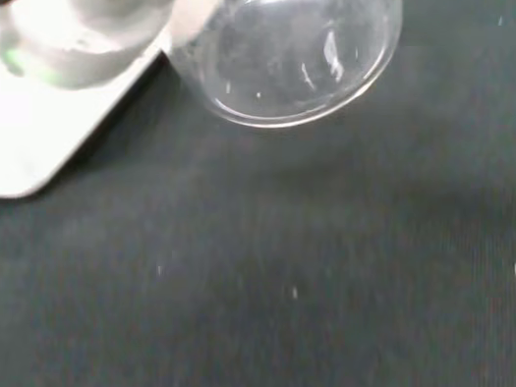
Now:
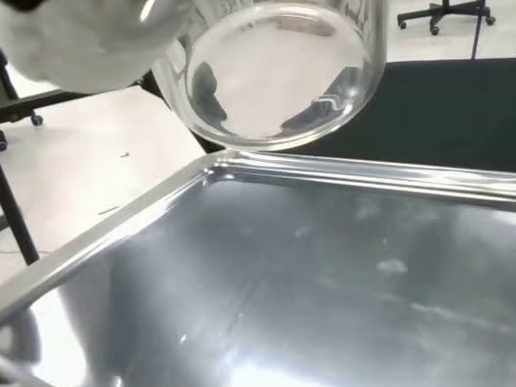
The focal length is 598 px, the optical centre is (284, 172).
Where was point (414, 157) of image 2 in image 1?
out of view
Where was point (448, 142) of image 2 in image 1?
out of view
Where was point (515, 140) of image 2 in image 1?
out of view
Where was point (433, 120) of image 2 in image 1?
out of view
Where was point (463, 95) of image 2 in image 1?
out of view
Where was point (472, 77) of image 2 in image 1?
out of view
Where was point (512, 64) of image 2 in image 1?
out of view
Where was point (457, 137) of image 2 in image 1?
out of view
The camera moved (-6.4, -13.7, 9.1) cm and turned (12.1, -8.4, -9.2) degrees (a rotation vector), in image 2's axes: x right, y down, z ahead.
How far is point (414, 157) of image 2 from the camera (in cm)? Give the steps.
In image 1: out of view, so can't triangulate
Depth by eye ~ 45.3 cm
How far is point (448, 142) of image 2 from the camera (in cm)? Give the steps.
In image 1: out of view, so can't triangulate
Depth by eye ~ 46.9 cm
